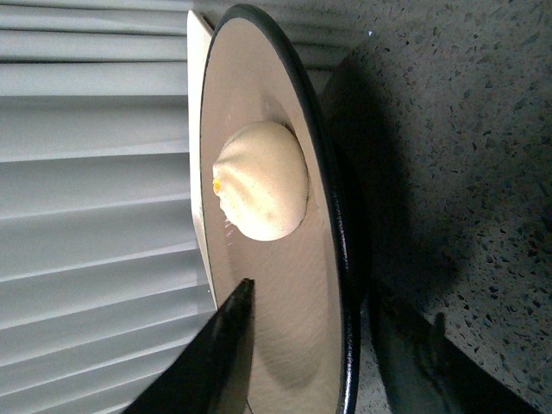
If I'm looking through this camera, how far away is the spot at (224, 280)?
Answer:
The camera is 269 millimetres from the spot at (224, 280).
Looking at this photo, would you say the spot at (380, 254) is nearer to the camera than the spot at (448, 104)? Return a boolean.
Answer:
False
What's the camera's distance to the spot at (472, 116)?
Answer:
About 99 millimetres.
